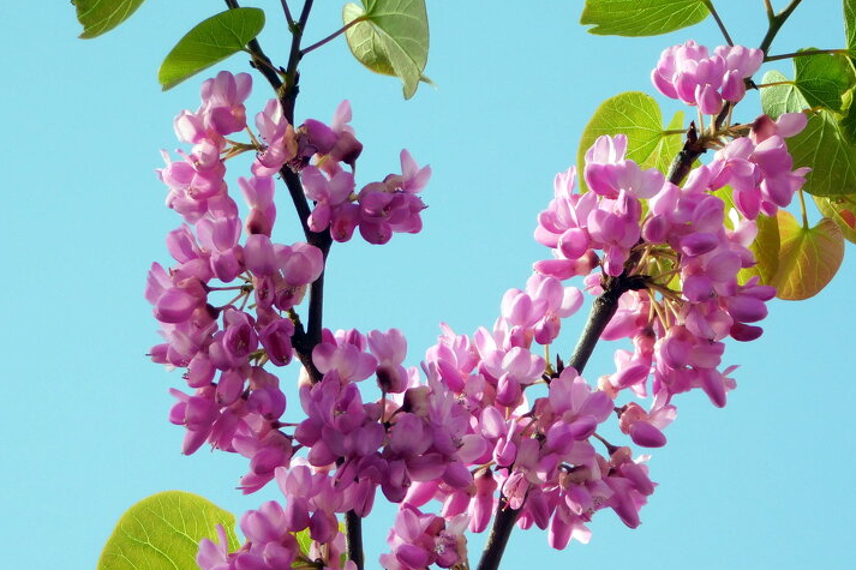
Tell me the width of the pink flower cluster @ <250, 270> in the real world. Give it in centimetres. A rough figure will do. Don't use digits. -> five centimetres
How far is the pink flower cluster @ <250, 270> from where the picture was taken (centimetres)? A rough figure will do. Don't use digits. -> thirty-eight centimetres
